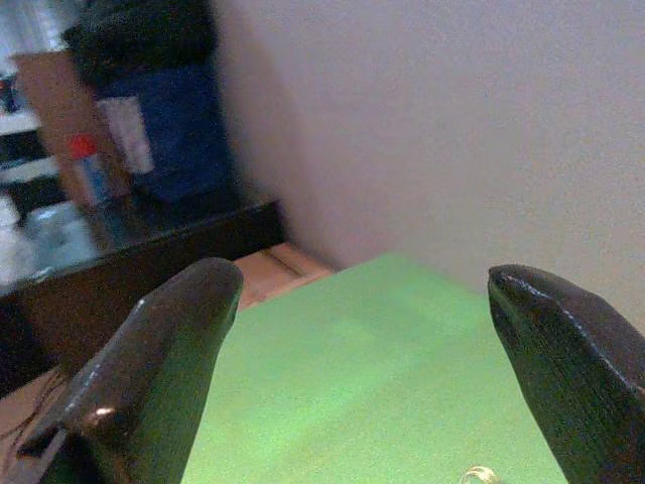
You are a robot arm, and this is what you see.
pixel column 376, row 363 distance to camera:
0.435 metres.
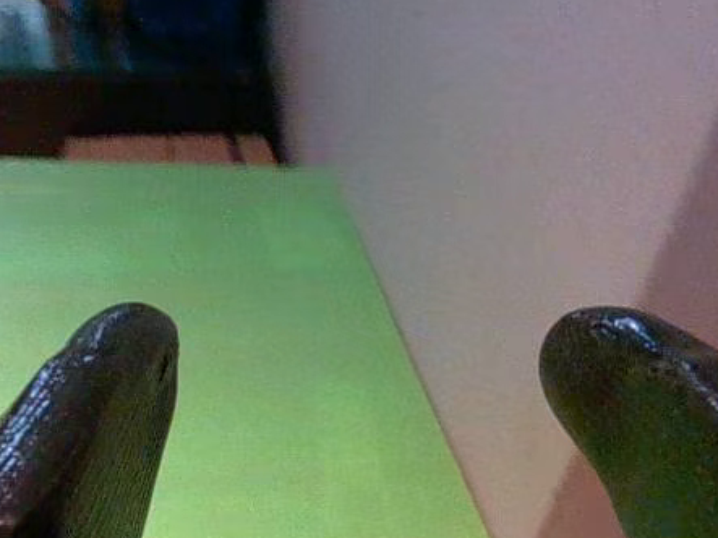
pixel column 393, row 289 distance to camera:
0.497 metres.
